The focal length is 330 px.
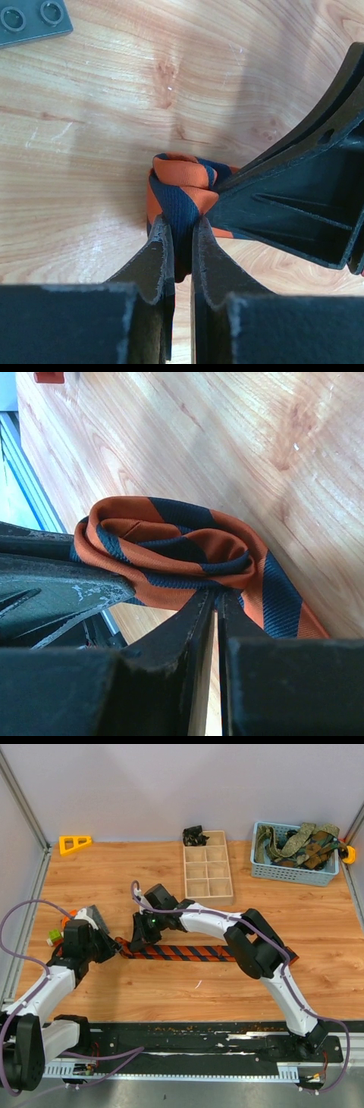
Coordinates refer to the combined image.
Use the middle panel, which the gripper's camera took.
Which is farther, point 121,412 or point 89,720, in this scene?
point 121,412

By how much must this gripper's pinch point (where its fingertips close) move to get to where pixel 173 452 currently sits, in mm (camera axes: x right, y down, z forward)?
(-20, -73, 32)

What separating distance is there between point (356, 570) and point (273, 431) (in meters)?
0.061

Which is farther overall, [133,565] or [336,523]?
[133,565]

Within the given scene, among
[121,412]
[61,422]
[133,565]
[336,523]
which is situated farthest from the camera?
[61,422]

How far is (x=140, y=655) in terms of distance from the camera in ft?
0.251

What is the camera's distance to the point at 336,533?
11.1 centimetres

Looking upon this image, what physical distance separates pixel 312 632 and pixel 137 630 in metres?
0.211

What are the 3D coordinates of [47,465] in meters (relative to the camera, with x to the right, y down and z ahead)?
(-0.145, -0.098, 0.382)

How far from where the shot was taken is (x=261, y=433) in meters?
0.127

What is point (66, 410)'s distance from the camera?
290 millimetres

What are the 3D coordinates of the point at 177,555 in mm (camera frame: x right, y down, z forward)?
(-1, 0, 136)

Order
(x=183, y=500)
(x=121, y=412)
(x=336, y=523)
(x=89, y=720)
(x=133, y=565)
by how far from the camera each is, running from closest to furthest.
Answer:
(x=89, y=720)
(x=336, y=523)
(x=133, y=565)
(x=183, y=500)
(x=121, y=412)

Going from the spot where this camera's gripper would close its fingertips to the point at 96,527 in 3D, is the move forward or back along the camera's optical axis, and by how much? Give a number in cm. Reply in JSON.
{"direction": "back", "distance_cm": 2.0}

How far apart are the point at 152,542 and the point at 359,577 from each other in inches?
3.18

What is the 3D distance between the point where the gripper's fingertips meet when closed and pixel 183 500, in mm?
62

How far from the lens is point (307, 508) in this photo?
11.9cm

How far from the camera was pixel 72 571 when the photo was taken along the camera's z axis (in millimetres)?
133

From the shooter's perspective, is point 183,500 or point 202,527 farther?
point 183,500

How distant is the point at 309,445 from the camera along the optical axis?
0.110 meters

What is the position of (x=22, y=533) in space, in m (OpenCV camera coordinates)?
(-0.063, -0.008, 0.140)

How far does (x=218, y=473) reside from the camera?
0.154m

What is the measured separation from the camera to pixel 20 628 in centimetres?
15.4

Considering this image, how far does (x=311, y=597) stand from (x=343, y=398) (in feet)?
0.249

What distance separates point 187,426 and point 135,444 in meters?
0.058

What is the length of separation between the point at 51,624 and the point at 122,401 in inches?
5.51

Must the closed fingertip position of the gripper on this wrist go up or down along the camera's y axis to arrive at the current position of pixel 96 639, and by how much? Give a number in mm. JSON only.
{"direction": "down", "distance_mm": 80}
